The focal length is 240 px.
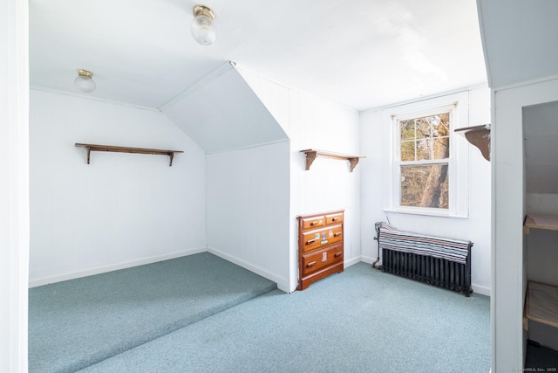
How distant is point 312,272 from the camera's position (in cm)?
307

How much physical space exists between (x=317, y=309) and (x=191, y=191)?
2.75 metres

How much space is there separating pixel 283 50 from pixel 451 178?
257cm

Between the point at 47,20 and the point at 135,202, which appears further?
the point at 135,202

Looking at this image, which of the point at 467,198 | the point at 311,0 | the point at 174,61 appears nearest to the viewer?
the point at 311,0

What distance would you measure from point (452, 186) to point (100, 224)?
463 cm

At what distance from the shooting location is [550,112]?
121cm

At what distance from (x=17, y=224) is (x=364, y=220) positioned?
3.80 metres

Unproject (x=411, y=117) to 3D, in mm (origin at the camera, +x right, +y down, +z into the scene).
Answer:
(1865, -966, 3430)

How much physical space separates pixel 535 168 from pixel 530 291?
0.82m

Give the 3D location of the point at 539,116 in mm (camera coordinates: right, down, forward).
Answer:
(1338, -358, 1257)

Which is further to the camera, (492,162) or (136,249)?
(136,249)

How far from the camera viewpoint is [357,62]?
7.52ft

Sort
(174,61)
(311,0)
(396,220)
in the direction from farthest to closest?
1. (396,220)
2. (174,61)
3. (311,0)

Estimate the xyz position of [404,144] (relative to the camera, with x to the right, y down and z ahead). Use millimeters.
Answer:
(1818, -604, 3529)

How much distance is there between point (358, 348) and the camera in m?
1.95

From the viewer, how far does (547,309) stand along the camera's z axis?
139cm

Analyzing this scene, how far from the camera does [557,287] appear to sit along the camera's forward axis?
163 centimetres

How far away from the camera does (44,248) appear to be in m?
2.95

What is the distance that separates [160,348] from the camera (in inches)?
77.6

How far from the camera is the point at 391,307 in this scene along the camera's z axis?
2.53 meters

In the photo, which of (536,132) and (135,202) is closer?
(536,132)

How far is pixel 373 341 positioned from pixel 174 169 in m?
3.50
